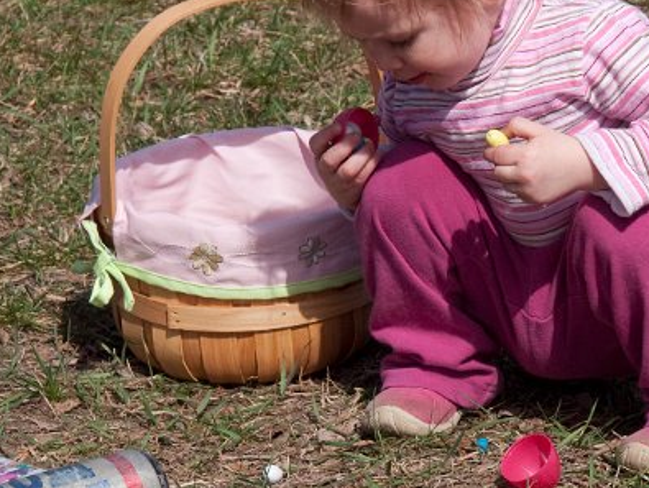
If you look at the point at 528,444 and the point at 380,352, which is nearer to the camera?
the point at 528,444

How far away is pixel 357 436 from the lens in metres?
3.21

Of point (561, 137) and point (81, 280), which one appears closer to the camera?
point (561, 137)

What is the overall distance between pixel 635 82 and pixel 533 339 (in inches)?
20.6

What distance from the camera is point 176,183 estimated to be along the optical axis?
140 inches

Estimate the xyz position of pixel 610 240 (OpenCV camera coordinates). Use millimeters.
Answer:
(498, -6, 2946)

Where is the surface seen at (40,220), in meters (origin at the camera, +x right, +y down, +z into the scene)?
(-0.69, -0.06, 4.08)

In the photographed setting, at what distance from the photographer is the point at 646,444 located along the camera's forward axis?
2.98 m

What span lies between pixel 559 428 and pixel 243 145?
973 mm

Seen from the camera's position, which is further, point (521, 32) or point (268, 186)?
point (268, 186)

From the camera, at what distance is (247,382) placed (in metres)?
3.39

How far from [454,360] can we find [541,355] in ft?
0.54

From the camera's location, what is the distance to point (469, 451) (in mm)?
3137

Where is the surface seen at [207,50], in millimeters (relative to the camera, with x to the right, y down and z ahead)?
(-337, -560, 4859)

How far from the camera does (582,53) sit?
3.00 m

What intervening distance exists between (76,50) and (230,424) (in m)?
1.99

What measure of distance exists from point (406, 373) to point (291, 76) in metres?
1.71

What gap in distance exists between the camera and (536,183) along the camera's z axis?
114 inches

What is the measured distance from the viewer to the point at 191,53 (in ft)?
16.0

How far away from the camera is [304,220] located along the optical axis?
331cm

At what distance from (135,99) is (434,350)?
5.93 ft
